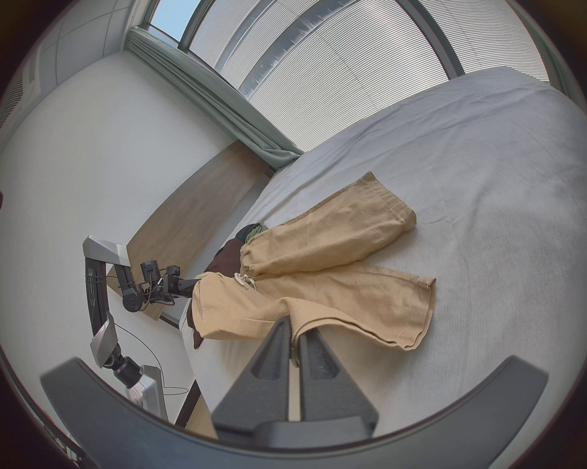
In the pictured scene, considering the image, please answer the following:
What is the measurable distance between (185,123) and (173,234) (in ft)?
3.064

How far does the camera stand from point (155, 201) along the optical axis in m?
0.806

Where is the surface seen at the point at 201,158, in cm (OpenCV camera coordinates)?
(-70.1, -59.1, 105.1)

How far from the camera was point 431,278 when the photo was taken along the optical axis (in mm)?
142

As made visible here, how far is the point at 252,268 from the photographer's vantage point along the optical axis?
15.72 inches

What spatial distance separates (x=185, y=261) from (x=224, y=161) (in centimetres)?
81.9

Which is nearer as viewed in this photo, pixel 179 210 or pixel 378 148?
pixel 378 148

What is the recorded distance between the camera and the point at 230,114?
1027 mm

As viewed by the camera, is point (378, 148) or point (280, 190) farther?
point (280, 190)

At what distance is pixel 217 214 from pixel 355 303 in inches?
42.32

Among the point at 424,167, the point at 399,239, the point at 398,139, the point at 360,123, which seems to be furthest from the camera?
the point at 360,123

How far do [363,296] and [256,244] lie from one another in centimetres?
37.1

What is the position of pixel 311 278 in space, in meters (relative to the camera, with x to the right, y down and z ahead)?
(0.034, 0.080, 0.285)

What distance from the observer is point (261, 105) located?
1.053 metres

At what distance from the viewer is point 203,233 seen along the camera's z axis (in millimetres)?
960

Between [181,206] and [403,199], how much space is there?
1140 millimetres

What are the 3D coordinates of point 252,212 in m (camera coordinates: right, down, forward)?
(-0.244, -0.137, 0.960)

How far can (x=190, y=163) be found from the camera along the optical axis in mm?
992

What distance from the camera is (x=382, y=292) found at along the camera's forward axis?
181 mm

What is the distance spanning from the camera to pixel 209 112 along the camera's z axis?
40.26 inches

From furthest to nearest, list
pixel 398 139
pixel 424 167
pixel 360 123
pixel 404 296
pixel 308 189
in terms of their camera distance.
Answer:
1. pixel 360 123
2. pixel 308 189
3. pixel 398 139
4. pixel 424 167
5. pixel 404 296

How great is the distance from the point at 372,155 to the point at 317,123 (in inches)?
34.68

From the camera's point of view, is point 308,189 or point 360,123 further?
point 360,123
